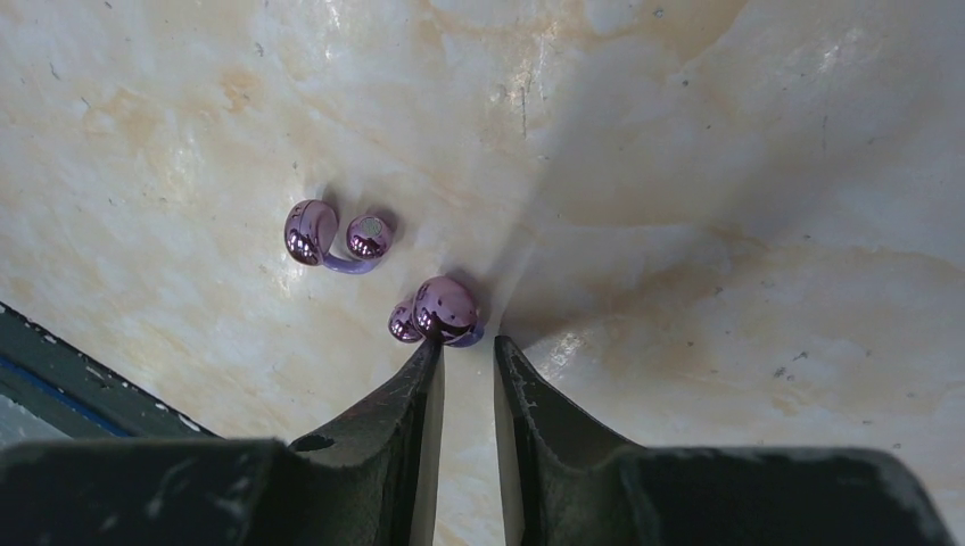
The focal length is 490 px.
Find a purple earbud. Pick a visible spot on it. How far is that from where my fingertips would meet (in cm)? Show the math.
Where the fingertips would meet: pixel (469, 344), depth ≈ 14.9 cm
Purple earbud: pixel (313, 218), depth ≈ 13.5 cm
Forward = object depth - fingertip depth = 13.5 - 14.9 = -1.4 cm
Right of the fingertips ≈ -4.2 cm
Down from the fingertips ≈ -3.6 cm
Total distance = √(forward² + right² + down²) = √((-1.4)² + (-4.2)² + (-3.6)²) = 5.7 cm
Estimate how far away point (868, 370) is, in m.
0.11
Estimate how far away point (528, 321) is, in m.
0.14
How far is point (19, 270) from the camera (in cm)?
23.8
